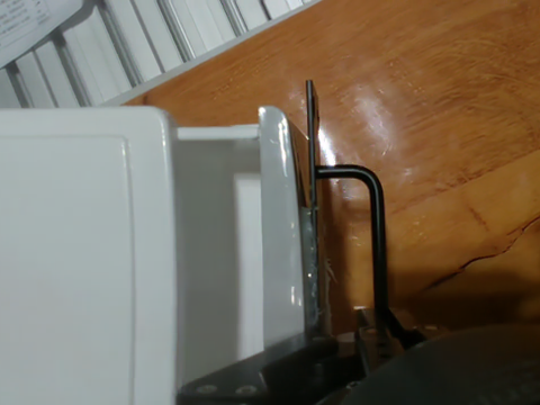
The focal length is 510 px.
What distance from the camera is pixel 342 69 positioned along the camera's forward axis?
37.3 centimetres

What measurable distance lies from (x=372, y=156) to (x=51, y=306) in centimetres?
24.7

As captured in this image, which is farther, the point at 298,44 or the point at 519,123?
the point at 298,44

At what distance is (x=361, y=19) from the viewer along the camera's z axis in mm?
370

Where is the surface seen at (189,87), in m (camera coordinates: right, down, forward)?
(-0.061, -0.088, 0.394)

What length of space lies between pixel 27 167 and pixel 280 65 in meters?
0.230

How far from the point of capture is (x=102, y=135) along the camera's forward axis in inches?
7.40

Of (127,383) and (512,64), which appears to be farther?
(512,64)

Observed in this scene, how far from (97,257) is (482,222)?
271mm

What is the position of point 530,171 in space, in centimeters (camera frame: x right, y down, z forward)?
(18.3, -2.2, 35.0)

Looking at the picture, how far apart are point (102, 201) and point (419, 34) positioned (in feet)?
0.890

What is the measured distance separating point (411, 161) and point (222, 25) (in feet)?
0.576

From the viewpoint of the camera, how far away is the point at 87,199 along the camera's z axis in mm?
188

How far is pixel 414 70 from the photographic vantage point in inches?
14.31

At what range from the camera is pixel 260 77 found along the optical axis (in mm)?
384

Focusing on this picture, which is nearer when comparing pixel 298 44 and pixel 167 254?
pixel 167 254

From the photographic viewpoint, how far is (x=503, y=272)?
0.353 meters

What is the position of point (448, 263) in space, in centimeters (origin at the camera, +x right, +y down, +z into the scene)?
(12.8, 4.4, 36.0)

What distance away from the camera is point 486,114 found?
0.355 metres

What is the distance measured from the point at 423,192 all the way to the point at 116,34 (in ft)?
0.872

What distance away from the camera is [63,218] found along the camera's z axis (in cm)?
19.0
